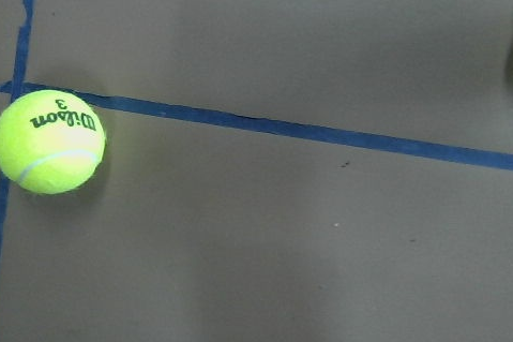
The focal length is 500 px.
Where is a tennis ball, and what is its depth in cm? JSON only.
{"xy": [48, 136], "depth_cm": 30.0}
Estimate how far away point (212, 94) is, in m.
0.346
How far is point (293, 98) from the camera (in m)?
0.337
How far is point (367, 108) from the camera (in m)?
0.330
